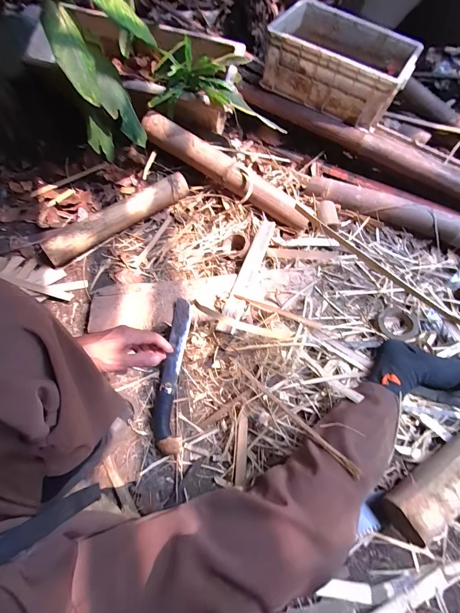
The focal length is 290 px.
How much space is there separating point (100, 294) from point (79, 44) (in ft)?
2.163

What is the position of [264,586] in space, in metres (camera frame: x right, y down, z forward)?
(0.040, 0.324, 0.336)

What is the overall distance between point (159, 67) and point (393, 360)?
1.069m

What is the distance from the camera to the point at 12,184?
0.988 metres

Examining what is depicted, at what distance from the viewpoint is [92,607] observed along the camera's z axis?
12.72 inches

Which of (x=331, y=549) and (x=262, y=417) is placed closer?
(x=331, y=549)

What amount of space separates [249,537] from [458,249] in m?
0.844

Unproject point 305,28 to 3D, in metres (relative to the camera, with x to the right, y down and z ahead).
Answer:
(0.229, -0.848, 0.887)

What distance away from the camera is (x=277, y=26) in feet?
2.761

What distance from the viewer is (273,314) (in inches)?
26.35

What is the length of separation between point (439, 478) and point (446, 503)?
38 mm

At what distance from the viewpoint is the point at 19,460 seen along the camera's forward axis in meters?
0.235

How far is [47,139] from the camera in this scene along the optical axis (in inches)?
45.58

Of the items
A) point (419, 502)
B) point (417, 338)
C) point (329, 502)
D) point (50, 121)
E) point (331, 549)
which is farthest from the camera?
point (50, 121)

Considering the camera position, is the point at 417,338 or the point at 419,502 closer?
the point at 419,502

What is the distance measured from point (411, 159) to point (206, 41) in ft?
2.370

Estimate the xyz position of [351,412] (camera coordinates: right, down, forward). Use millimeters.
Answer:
(220, 191, 527)

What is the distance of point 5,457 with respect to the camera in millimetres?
218

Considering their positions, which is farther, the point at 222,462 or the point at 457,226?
the point at 457,226

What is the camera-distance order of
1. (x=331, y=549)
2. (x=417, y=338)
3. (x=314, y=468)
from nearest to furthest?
(x=331, y=549)
(x=314, y=468)
(x=417, y=338)

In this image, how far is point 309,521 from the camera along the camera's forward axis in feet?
1.209

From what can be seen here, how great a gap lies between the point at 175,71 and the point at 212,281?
58.7 centimetres

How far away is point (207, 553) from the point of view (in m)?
0.355
